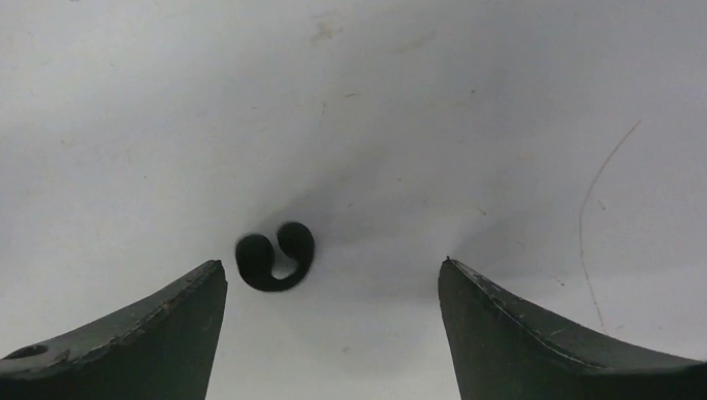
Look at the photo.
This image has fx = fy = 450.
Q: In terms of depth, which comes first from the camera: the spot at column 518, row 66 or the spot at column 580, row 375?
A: The spot at column 580, row 375
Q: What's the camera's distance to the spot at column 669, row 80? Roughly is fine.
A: Around 147 mm
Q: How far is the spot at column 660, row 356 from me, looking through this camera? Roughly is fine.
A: Around 74 mm
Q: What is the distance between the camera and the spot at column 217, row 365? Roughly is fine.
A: Around 157 mm
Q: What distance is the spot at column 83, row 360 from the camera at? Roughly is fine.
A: Around 64 mm
